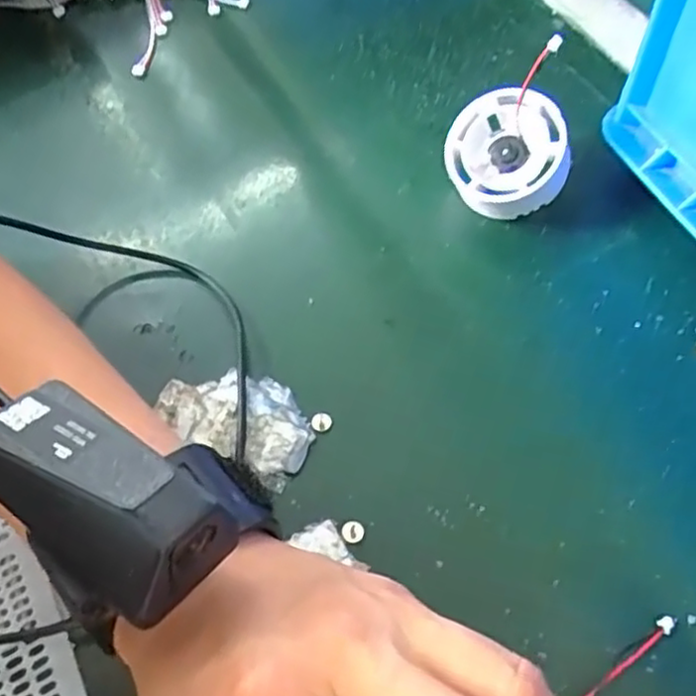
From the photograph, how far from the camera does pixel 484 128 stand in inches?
13.25

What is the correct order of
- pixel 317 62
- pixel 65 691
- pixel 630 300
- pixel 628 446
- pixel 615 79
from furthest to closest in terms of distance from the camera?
1. pixel 317 62
2. pixel 615 79
3. pixel 630 300
4. pixel 628 446
5. pixel 65 691

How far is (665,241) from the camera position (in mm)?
330

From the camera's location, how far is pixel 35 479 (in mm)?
168

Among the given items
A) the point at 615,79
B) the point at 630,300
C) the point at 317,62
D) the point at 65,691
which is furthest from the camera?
the point at 317,62

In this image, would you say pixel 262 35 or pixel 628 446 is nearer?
pixel 628 446

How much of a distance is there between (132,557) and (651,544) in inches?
7.59

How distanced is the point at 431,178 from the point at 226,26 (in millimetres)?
182

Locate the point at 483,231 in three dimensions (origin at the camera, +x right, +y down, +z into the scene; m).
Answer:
(0.065, -0.056, 0.341)

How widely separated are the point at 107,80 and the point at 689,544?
380 mm

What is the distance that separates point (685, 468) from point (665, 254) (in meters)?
0.105

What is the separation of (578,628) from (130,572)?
160mm

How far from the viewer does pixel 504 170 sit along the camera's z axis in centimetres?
33.4

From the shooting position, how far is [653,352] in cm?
30.7

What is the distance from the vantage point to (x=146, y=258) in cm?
33.2

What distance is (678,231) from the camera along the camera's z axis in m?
0.325

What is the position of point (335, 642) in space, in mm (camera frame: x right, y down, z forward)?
(-3, 64, 153)

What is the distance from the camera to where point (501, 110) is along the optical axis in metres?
0.330

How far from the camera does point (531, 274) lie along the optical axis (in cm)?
32.9

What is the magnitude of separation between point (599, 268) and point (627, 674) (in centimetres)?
17.7

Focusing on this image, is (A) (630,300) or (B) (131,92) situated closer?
(A) (630,300)

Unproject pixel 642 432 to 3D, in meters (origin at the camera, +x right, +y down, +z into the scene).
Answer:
(0.121, 0.035, 0.290)

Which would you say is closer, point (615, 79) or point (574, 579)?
point (574, 579)
